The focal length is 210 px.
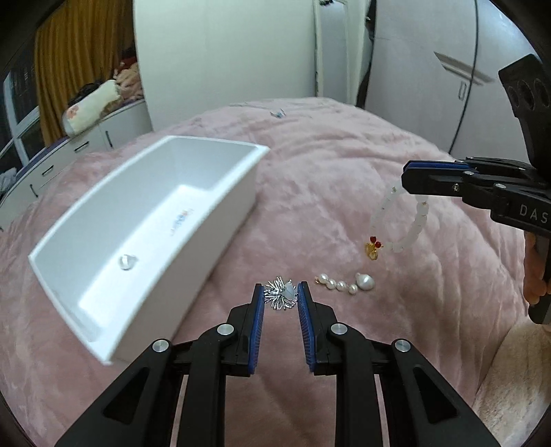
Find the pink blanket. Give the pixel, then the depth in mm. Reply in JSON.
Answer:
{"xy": [327, 165], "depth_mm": 400}

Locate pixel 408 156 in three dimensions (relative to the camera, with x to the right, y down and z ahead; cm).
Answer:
(32.5, -20.0, 42.5)

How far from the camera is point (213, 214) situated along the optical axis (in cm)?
19.3

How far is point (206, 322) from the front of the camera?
20.2 centimetres

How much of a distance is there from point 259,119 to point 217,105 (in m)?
0.777

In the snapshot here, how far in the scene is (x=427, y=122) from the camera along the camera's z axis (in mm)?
1124

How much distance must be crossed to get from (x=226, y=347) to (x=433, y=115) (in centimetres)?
180.4

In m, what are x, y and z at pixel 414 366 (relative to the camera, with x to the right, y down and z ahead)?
(0.046, 0.044, 0.051)

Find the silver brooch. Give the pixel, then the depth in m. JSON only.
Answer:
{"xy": [281, 294], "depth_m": 0.116}

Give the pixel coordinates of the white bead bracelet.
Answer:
(401, 220)

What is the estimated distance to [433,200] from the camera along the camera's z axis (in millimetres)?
334

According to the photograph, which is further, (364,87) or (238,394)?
(364,87)

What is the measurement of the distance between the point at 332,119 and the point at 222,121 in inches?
13.03

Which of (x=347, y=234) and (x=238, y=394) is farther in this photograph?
(x=347, y=234)

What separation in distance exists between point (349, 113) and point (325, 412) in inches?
30.69

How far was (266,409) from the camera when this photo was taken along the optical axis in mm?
148

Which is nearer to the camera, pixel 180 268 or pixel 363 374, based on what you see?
pixel 363 374

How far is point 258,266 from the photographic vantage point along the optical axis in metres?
0.251

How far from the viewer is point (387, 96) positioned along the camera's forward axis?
1.320 metres

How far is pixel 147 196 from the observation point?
11.12 inches
